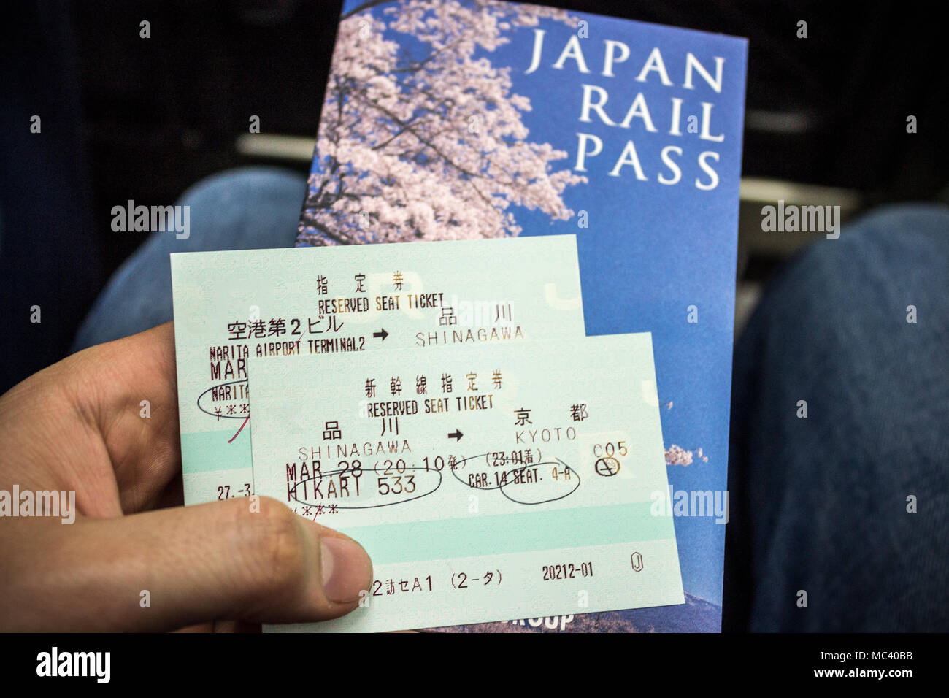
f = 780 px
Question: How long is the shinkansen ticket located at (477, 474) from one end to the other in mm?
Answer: 86 millimeters

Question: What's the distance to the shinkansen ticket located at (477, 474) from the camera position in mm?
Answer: 157 millimeters

